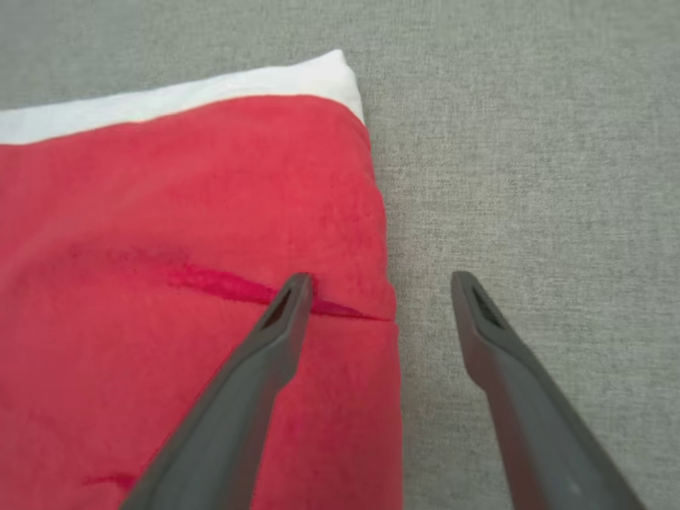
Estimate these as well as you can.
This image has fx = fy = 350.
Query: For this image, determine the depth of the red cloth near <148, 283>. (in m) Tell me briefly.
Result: Somewhere near 0.111 m.
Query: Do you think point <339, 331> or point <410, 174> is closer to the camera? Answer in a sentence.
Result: Point <339, 331> is in front.
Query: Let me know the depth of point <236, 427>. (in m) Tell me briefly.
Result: Close to 0.065 m.
